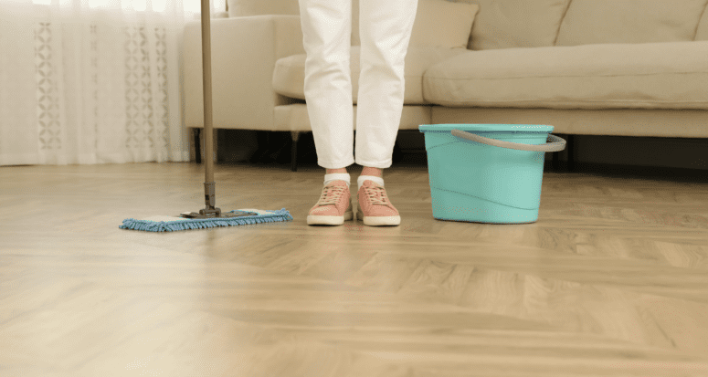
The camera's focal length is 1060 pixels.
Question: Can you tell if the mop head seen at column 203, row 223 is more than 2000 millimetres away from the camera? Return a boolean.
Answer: True

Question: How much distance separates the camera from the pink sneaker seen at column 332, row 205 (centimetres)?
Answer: The camera is 272.2 centimetres from the pink sneaker seen at column 332, row 205.

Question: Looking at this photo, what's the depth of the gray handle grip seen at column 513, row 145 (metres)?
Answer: Approximately 2.693 metres.

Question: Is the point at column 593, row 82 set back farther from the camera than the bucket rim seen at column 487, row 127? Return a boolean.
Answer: True

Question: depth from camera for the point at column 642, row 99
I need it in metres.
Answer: Roughly 3.739 metres.

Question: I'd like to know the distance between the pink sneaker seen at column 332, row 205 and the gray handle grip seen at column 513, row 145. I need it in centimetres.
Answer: Approximately 49.0 centimetres.

